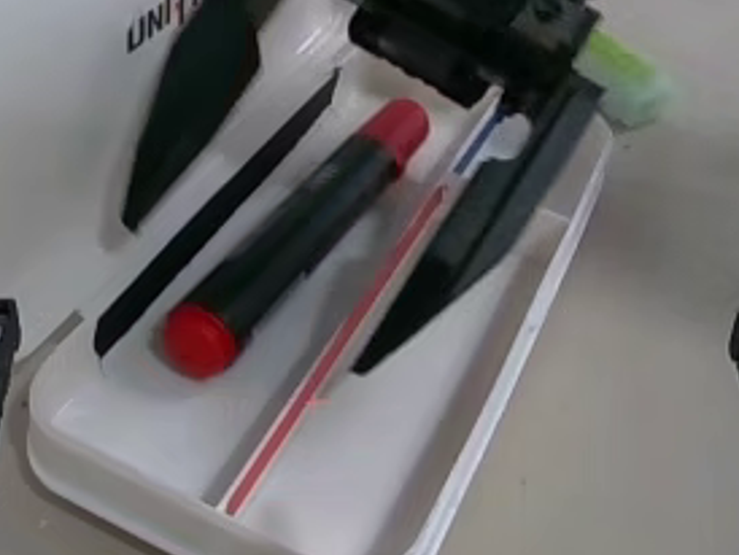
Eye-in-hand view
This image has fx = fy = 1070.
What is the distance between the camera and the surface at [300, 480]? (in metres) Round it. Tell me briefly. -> Close to 0.23 m.
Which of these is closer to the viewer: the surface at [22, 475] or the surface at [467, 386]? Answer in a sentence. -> The closer one is the surface at [22, 475].
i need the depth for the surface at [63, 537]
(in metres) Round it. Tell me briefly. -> Maybe 0.21 m.
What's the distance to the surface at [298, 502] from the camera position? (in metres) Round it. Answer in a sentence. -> It's roughly 0.22 m from the lens.
